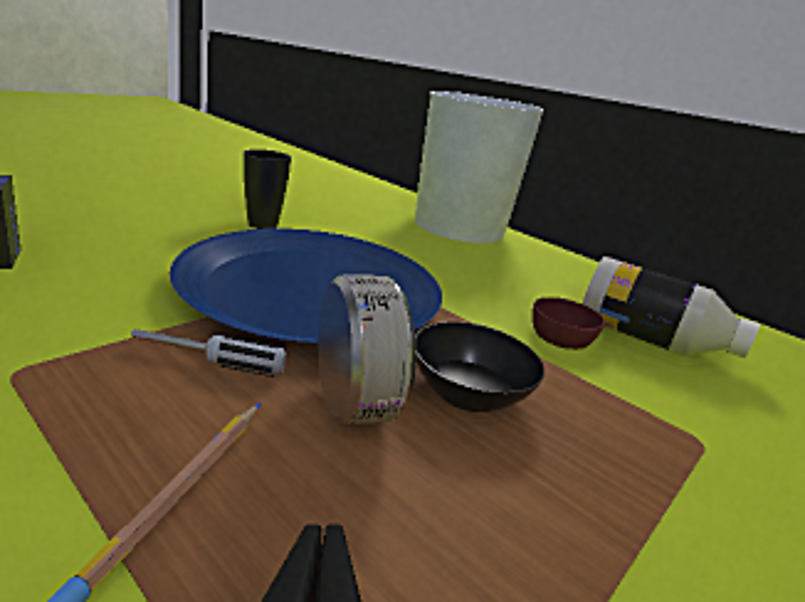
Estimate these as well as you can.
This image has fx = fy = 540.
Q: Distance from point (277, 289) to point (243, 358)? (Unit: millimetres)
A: 127
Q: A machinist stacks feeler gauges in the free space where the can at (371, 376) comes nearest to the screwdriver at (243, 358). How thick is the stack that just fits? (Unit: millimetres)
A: 21
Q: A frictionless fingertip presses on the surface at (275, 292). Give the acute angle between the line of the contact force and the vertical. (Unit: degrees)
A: 0
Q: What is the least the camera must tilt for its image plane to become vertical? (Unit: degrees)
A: 25
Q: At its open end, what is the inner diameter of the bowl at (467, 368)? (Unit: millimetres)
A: 83
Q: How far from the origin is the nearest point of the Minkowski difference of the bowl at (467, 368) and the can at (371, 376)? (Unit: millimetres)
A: 24
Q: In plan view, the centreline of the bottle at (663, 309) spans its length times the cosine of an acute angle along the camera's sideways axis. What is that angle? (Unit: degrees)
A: 32
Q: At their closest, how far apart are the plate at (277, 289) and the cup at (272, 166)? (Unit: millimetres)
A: 41
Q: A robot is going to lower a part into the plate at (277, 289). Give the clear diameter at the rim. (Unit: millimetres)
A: 229
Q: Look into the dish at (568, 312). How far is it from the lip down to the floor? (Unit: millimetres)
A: 17
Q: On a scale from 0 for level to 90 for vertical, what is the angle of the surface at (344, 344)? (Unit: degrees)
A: 89
